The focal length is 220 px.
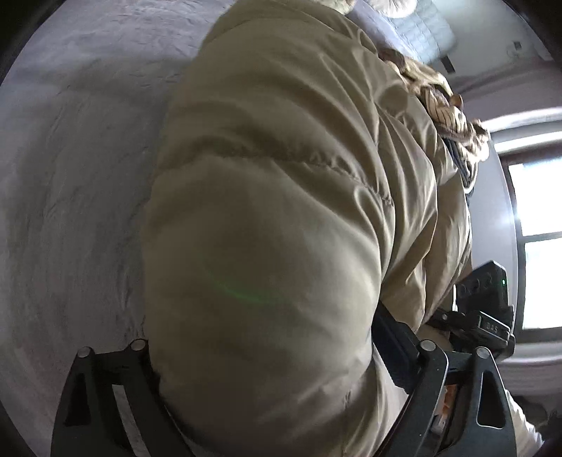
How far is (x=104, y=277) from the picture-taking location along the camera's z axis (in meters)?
0.10

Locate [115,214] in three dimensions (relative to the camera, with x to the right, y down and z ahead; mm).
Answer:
(-109, -14, 106)

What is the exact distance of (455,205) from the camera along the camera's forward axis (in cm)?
13.6

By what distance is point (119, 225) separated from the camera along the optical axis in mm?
108

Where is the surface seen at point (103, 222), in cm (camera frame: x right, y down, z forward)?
(-11.5, -0.9, 10.0)

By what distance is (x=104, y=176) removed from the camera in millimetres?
101

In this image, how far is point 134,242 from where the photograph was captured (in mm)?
114

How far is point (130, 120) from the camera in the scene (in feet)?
0.37

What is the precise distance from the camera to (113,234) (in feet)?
0.34

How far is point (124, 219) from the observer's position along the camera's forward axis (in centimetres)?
11.0

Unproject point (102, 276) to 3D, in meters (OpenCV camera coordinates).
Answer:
(-0.114, 0.025, 0.096)

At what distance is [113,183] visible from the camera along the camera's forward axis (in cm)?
10.5
